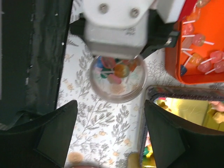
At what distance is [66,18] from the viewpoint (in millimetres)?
246

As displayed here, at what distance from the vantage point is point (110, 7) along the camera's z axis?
8.5cm

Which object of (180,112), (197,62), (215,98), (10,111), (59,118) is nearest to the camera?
(59,118)

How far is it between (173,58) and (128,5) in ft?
0.518

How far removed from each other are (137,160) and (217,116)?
0.631 ft

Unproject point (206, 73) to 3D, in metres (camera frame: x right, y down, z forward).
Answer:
(0.176, -0.023, 0.255)

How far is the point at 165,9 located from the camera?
0.079 m

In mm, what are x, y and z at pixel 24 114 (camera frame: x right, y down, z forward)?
(-202, 67, 312)

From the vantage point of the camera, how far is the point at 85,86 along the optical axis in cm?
28.4

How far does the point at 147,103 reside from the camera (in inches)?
5.43

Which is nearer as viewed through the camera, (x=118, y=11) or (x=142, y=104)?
(x=118, y=11)

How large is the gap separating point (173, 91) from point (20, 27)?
30.5cm

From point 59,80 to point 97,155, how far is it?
0.208m

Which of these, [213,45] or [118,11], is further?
[213,45]

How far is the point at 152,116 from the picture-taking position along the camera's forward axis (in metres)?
0.122

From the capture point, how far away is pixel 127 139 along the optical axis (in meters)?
0.323

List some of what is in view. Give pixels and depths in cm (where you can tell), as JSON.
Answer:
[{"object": "orange tray", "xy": [210, 78], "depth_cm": 22.7}, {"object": "glass", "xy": [117, 82]}, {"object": "gold tray", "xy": [189, 109], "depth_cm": 28.5}]

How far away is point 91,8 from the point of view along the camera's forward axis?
8.5 centimetres
